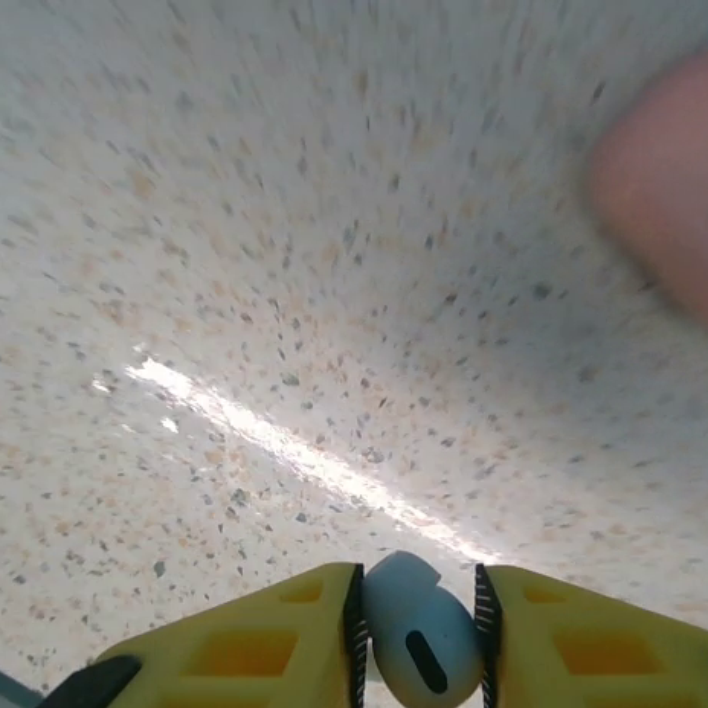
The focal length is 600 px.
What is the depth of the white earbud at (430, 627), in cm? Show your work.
Real span: about 1.4 cm
Opposite edges: (374, 656), (466, 610)
Span in pixels = sqrt((466 - 374)^2 + (656 - 610)^2) = 103 px
Depth = focal length * real span / span in pixels = 600 * 1.4 / 103 = 8.2 cm
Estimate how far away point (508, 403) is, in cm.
15.6
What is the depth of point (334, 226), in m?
0.15
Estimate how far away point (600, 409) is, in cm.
15.3
